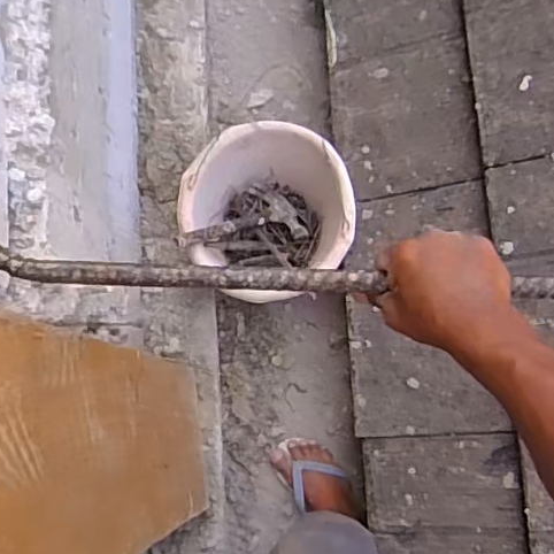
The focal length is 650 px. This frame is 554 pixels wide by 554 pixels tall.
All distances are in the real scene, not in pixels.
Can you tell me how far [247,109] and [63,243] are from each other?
68.7 cm

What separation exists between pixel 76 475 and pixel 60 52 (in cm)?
46.5

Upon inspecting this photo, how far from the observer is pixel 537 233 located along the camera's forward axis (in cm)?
90.5

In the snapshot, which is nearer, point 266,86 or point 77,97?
point 77,97

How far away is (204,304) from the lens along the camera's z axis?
1177mm

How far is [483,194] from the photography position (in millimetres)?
964

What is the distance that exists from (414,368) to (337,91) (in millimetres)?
497

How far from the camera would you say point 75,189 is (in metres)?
0.787

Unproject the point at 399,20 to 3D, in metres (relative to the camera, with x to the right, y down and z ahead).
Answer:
(0.208, -0.427, 1.087)

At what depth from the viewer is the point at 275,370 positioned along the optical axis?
4.033ft

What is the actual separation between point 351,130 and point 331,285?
0.673m

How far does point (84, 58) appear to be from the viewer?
88.7 cm

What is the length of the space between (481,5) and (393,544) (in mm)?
854

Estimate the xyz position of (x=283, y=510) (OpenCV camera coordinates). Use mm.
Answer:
(14, 437, 1186)

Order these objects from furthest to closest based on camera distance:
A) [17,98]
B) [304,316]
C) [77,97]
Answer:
1. [304,316]
2. [77,97]
3. [17,98]

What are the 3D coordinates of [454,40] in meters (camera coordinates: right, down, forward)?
(0.288, -0.378, 1.033)

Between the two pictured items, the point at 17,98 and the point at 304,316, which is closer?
the point at 17,98

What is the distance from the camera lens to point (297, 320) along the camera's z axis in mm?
1248

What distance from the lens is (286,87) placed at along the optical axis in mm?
1316

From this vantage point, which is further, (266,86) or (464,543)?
(266,86)

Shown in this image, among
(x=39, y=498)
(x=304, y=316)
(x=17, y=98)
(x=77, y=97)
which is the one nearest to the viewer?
(x=39, y=498)

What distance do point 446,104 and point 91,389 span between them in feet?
2.283

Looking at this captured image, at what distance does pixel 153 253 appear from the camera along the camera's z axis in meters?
1.201
